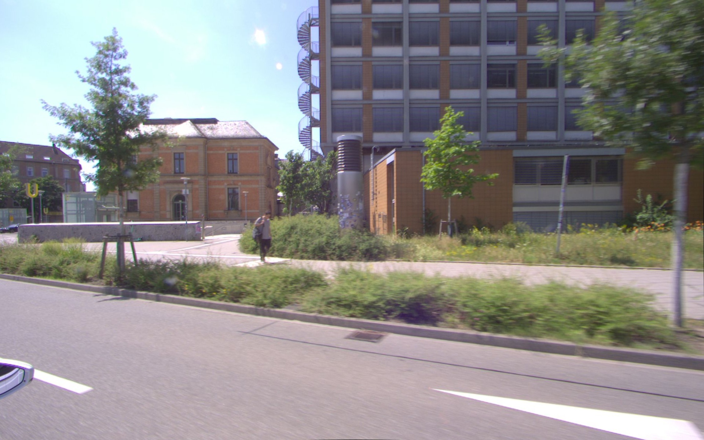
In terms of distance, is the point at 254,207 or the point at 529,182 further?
the point at 254,207

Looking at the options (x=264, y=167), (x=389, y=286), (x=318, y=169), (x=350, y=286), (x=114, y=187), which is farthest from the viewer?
(x=264, y=167)

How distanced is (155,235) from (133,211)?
22.9m

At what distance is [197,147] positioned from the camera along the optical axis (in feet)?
141

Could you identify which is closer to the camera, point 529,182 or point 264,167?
point 529,182

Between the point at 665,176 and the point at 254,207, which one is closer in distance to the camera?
the point at 665,176

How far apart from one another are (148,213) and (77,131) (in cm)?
3936

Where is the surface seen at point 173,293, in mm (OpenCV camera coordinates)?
(-3872, 1399, 7817)

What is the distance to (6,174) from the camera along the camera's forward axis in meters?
16.0

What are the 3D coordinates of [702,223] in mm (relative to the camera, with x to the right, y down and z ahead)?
(16333, -167, 16793)

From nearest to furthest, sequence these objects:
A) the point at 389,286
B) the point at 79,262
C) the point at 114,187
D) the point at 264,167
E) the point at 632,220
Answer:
the point at 389,286
the point at 114,187
the point at 79,262
the point at 632,220
the point at 264,167

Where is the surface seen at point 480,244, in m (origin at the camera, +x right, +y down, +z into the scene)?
(4.67, 0.61, 13.14)

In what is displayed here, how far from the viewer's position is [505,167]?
19501mm

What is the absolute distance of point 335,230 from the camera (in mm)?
13458

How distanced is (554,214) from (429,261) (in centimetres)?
1195

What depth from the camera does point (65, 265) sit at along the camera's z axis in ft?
32.6

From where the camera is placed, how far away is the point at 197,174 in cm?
4296

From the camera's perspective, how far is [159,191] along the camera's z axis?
42956mm

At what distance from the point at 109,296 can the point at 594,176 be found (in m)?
22.2

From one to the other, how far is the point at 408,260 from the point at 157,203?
133 feet

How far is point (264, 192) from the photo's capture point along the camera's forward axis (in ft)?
143

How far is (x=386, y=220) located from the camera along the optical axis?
74.1 feet

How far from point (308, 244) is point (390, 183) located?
1054 centimetres
